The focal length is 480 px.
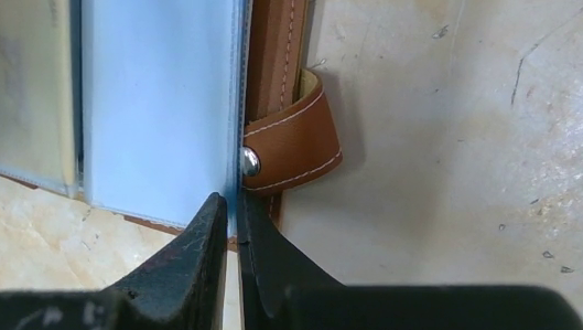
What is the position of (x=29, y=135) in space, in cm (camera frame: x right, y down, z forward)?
(-9.7, -1.1, 16.7)

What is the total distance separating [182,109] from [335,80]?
1.85 inches

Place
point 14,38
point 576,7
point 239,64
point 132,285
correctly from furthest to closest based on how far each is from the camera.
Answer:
point 14,38, point 239,64, point 576,7, point 132,285

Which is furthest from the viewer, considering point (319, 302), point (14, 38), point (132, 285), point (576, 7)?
point (14, 38)

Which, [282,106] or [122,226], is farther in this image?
[122,226]

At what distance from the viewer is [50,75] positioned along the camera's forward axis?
15.5cm

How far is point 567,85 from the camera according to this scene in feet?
0.391

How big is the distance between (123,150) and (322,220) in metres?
0.069

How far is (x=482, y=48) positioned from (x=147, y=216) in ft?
0.375

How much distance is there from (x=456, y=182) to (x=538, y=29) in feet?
0.141

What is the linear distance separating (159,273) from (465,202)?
0.087 metres

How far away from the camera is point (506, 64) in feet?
0.399

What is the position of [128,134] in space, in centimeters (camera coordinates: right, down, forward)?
(-5.4, -1.0, 15.2)

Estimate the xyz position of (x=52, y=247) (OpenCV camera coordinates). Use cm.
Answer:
(-10.1, 3.5, 19.3)

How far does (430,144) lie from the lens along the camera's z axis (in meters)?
0.133

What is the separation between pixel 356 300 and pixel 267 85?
4.28 inches

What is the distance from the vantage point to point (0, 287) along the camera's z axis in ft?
0.696

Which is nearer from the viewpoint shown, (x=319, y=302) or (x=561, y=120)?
(x=319, y=302)

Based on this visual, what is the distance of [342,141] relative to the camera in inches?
5.54

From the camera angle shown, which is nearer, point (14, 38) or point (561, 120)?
point (561, 120)

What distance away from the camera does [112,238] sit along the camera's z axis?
7.12 inches

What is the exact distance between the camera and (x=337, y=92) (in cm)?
13.7

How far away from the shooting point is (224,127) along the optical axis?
0.140 meters
